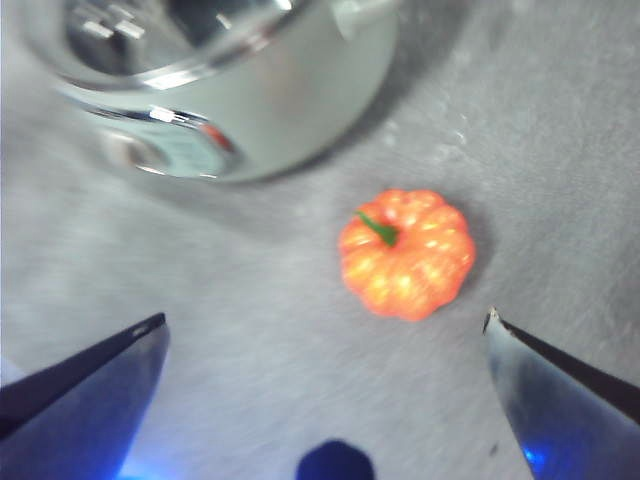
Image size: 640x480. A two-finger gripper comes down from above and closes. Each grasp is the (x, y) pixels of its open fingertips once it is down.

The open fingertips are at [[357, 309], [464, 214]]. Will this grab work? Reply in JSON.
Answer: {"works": true}

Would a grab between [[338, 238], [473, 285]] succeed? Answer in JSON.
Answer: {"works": true}

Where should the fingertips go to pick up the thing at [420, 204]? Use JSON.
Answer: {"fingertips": [[338, 275], [476, 234]]}

